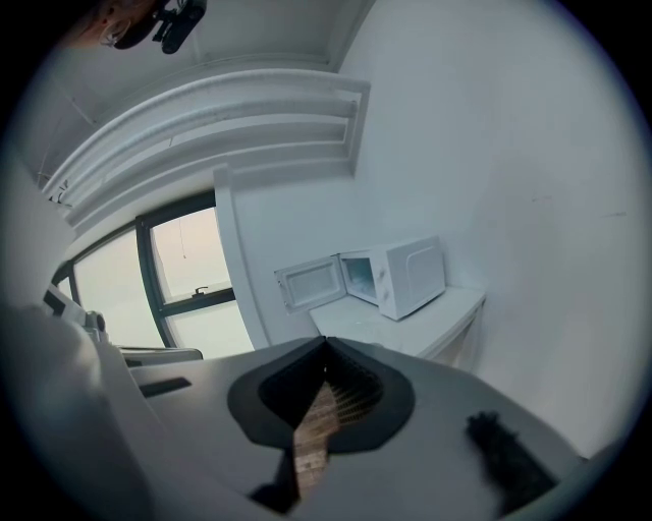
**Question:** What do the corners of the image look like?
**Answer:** Dark, with heavy fisheye vignetting

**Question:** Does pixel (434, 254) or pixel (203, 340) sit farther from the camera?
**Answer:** Pixel (203, 340) lies farther out.

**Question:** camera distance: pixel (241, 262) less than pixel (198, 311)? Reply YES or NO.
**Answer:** YES.

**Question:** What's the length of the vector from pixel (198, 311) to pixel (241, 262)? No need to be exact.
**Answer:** Approximately 717mm.

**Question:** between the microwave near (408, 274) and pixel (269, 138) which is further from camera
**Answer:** That would be pixel (269, 138).

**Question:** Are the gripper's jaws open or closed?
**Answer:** They look closed, or nearly so

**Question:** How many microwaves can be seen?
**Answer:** There is one microwave in view.

